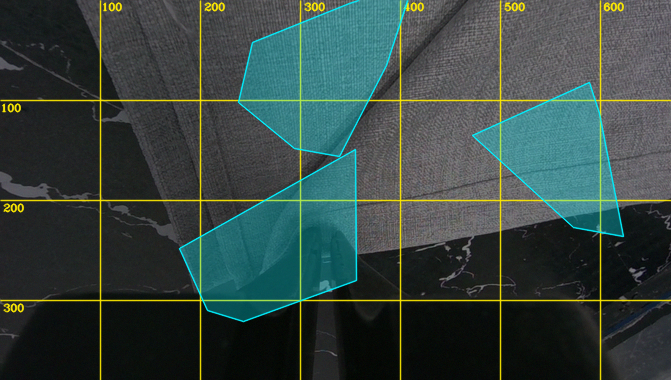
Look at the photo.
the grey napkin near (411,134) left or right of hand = right
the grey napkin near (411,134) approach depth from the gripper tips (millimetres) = 16
